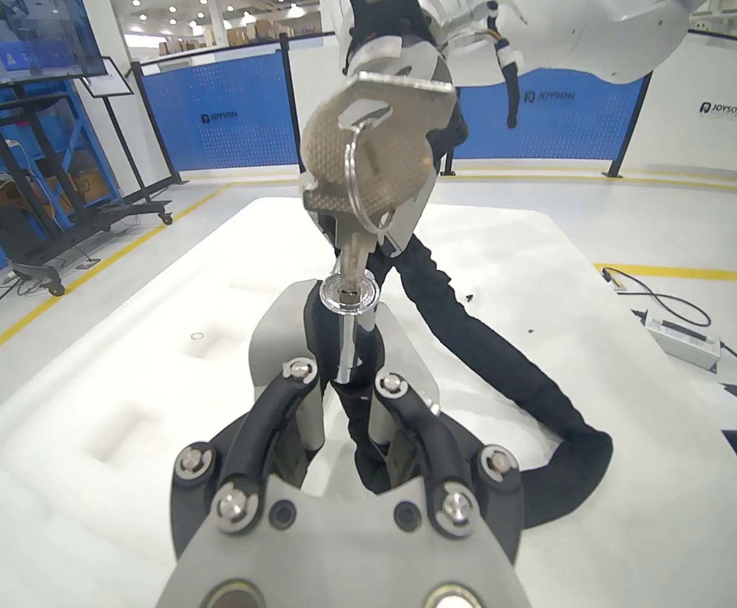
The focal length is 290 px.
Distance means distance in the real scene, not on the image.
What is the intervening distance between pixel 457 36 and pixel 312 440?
250 millimetres

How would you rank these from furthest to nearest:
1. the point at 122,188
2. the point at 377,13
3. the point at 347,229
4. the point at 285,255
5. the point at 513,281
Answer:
the point at 122,188 → the point at 285,255 → the point at 513,281 → the point at 377,13 → the point at 347,229

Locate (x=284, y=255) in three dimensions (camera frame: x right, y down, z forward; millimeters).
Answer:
(-126, -73, 433)

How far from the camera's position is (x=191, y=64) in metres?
2.446

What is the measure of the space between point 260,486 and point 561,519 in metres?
0.205

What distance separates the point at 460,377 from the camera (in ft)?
0.861

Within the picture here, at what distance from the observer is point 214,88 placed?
8.341 feet

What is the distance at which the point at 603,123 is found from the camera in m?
2.477

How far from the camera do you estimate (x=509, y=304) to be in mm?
350

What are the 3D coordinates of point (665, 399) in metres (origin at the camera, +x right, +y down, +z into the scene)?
(0.252, 0.081, 0.245)

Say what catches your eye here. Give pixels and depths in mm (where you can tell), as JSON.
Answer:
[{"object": "black-sleeved chain", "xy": [492, 360]}, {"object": "keyhole", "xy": [349, 293], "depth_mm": 98}]

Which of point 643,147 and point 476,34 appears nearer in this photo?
point 476,34

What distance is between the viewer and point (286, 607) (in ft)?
0.148

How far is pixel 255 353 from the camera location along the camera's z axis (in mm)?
92

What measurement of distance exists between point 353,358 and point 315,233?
421mm

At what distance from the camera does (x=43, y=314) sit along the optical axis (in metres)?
1.312

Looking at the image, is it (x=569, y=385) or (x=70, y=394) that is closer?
(x=70, y=394)

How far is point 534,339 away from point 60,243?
2.538 meters
